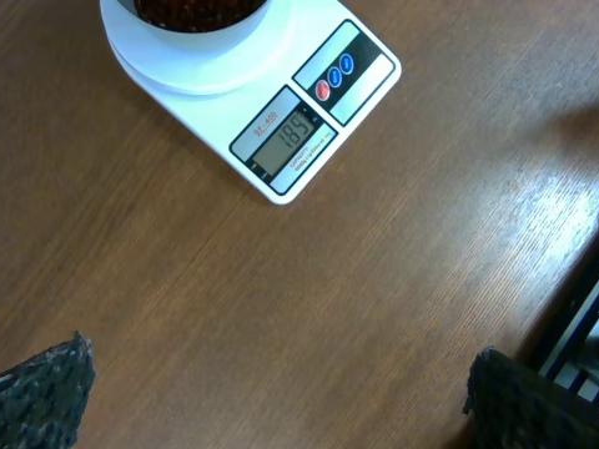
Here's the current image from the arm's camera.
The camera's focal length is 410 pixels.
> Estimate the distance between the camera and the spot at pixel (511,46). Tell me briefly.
About 35.1 cm from the camera.
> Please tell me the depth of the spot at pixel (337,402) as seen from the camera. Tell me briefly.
Maybe 31.3 cm.
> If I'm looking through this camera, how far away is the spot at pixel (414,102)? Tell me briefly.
33.9 cm or so.
